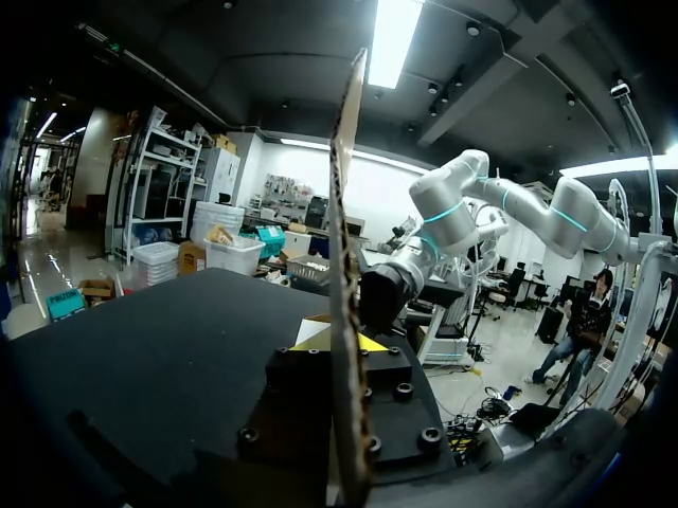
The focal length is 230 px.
Question: Are the camera and the point at (164, 296) separated by more than 0.9 m? True or false?
Answer: false

Question: What distance is the point at (225, 304) from the camera at?
Answer: 0.48 m

Question: Taking the point at (382, 77) as the reference, how far behind it is the point at (275, 161) in depth?
Answer: 3.27 m

Question: Give the depth of the point at (407, 157) relative to the camera.
Answer: 4.36 m

Question: Which of the point at (506, 259) and the point at (394, 70) is the camera farther from?
Answer: the point at (506, 259)

Question: How much is the distance from the point at (225, 304) to the point at (506, 259)?
Answer: 6.97 m

Question: How far apart are the point at (394, 70) and the point at (407, 157) in real space, point to point?
Answer: 3.02 m

